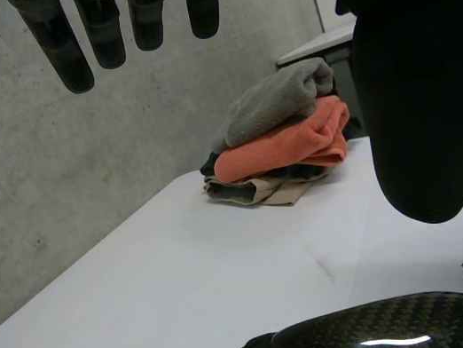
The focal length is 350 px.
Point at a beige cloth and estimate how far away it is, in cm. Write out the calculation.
Location: (265, 191)
Endpoints: (267, 175), (269, 204)
Size in pixels = sqrt((269 - 267)**2 + (204 - 175)**2) = 29 px
Actual size ~ 4.8 cm
Distance = focal length * actual size / size in pixels = 350 * 4.8 / 29 = 57.9 cm
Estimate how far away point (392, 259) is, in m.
0.37
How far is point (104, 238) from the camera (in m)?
0.76
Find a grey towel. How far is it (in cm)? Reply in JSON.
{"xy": [286, 96], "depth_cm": 54.5}
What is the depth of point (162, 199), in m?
0.85
